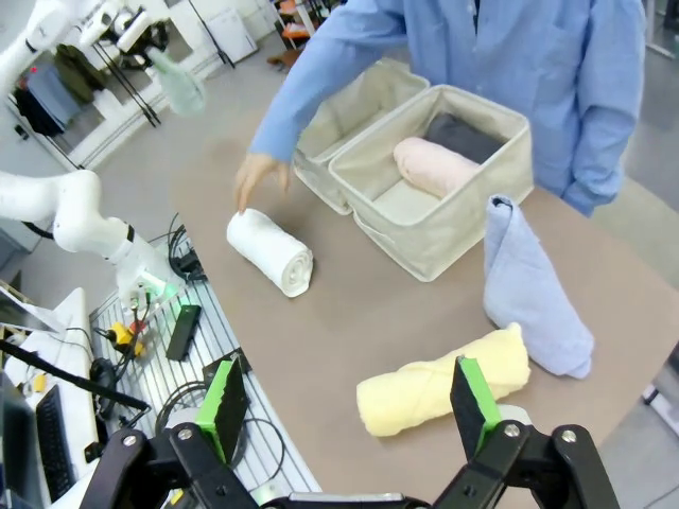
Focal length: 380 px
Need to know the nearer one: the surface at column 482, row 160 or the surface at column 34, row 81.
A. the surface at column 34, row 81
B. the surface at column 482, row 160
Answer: B
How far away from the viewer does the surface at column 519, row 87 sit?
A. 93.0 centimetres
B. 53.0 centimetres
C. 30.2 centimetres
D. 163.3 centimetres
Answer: B
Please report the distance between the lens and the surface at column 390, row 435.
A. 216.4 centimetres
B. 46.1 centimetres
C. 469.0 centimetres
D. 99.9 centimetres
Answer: B
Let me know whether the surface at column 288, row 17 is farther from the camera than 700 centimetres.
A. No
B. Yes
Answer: A
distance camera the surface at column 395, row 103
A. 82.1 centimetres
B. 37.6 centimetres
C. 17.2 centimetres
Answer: A
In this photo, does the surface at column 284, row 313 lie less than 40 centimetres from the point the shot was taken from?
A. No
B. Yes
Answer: A
